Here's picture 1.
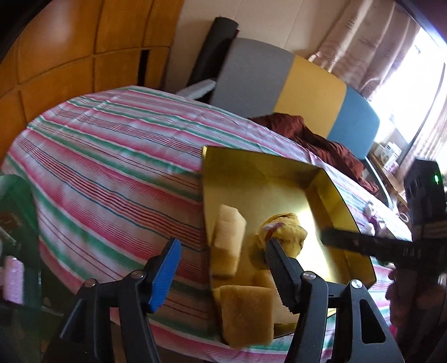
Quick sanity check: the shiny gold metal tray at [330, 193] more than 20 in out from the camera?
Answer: no
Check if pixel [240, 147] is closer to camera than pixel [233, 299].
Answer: no
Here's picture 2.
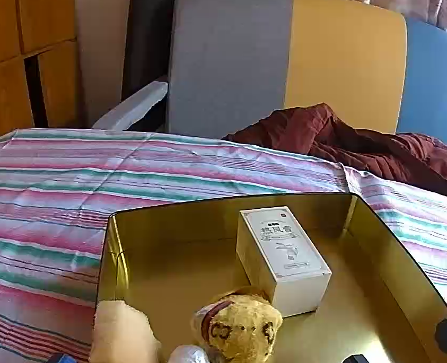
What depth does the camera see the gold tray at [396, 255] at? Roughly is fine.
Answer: 11 in
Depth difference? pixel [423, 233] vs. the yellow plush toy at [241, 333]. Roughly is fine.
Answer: 8 in
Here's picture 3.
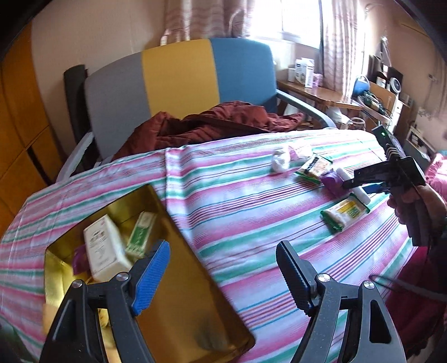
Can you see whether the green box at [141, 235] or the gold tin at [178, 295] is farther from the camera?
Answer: the green box
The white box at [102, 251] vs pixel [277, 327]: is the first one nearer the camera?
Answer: no
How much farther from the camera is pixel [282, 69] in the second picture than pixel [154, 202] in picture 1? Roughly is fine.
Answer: 29 in
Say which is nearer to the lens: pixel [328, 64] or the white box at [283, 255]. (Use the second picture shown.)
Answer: the white box at [283, 255]
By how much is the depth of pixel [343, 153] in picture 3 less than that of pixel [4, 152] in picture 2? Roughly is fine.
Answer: 6 in
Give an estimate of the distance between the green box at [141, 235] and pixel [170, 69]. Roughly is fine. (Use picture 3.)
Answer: 34 in
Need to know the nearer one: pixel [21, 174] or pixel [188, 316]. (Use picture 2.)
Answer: pixel [188, 316]
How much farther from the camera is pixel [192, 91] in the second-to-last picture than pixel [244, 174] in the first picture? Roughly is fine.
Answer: 29 in
